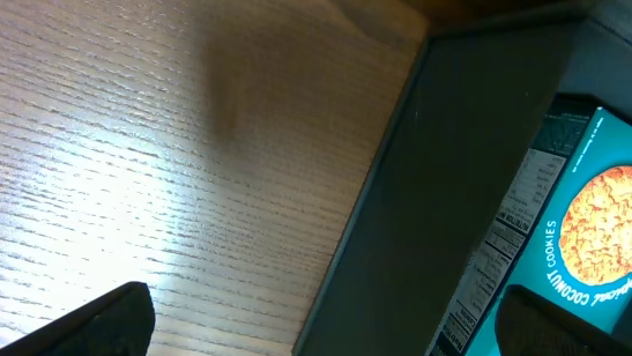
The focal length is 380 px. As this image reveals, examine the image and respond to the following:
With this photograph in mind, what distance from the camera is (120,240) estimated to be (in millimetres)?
168

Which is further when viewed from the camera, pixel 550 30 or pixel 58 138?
pixel 58 138

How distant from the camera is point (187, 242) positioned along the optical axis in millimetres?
175

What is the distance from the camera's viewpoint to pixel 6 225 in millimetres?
156

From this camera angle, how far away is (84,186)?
0.520ft

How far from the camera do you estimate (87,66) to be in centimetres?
14.6

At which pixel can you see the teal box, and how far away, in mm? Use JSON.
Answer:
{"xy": [608, 228], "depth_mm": 167}

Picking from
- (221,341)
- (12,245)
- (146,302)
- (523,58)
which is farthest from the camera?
(221,341)

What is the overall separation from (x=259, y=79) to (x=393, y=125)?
0.066 m

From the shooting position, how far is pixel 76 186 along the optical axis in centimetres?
15.8

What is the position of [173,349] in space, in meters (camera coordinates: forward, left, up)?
(0.190, 0.071, -0.086)

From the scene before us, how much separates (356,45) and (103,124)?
11.2cm

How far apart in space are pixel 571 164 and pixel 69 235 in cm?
21.6

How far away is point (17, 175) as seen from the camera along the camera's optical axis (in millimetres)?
152

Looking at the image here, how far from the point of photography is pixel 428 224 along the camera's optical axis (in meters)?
0.136

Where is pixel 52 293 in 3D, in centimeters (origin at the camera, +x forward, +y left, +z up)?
(16.9, 11.7, -5.1)

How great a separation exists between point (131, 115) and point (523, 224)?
0.577 feet

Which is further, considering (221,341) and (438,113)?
(221,341)
